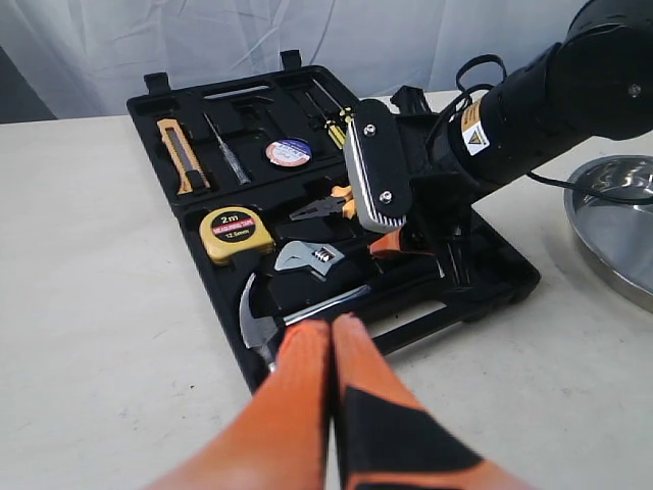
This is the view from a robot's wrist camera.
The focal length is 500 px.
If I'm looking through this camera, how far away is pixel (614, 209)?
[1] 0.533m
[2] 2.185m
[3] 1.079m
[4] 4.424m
[1]
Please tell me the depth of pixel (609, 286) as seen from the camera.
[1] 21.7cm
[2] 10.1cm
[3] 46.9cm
[3]
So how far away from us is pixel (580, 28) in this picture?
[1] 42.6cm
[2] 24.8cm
[2]
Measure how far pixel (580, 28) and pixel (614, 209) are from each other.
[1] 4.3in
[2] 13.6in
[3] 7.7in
[2]
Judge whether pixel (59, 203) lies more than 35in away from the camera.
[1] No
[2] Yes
[1]
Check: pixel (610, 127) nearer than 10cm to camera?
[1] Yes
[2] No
[2]
